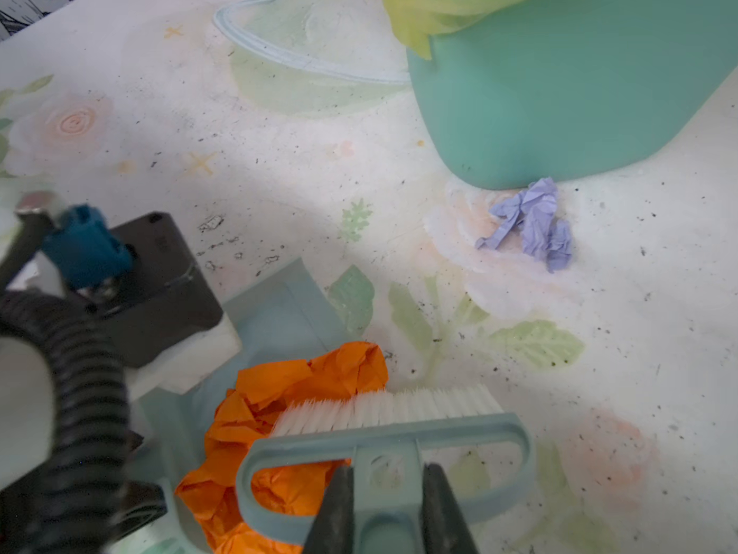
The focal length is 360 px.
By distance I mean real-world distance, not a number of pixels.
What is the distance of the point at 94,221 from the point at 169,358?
42 mm

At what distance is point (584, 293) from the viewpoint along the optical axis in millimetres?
214

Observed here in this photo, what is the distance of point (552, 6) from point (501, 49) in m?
0.026

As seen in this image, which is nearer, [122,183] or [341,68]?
[122,183]

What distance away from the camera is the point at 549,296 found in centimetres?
21.5

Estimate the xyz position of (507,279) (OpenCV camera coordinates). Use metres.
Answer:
(0.090, 0.002, 0.223)

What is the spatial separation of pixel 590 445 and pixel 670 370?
0.209 ft

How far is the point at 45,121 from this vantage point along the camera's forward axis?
0.340 meters

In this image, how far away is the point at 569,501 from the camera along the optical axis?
0.556 ft

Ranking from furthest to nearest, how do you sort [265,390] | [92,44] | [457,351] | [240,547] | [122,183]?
1. [92,44]
2. [122,183]
3. [457,351]
4. [265,390]
5. [240,547]

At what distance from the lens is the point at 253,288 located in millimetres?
241

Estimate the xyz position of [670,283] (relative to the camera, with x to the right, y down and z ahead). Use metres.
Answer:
(0.188, 0.004, 0.211)

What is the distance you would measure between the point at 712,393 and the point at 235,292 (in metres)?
0.287

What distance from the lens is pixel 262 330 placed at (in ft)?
0.746

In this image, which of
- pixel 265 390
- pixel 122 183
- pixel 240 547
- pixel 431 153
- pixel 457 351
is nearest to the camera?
pixel 240 547

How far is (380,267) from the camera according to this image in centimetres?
23.7

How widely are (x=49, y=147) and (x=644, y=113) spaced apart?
17.85 inches

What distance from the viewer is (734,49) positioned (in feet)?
0.574

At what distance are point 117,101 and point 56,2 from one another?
0.241 meters

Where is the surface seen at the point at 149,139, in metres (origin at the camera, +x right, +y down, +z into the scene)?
(-0.185, -0.109, 0.315)

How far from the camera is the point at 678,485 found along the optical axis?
167 mm

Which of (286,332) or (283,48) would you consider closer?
(286,332)
